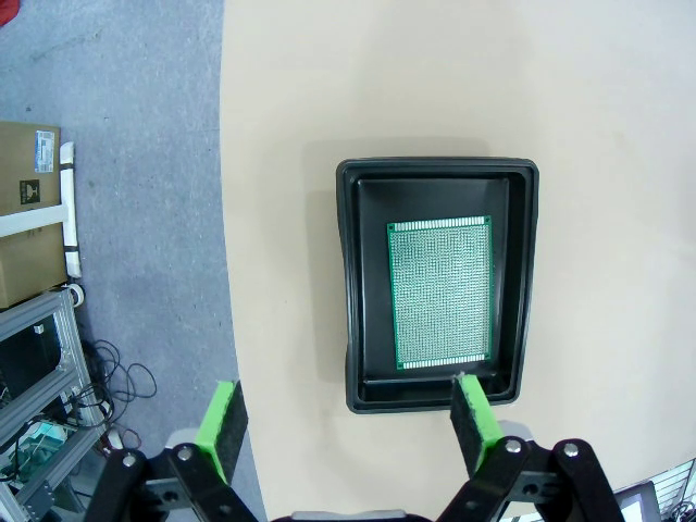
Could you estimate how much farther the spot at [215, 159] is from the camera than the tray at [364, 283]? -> 31.9 inches
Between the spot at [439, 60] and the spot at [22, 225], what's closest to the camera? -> the spot at [439, 60]
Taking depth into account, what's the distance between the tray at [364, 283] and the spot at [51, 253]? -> 52.4 inches
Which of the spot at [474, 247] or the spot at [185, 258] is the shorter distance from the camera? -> the spot at [474, 247]
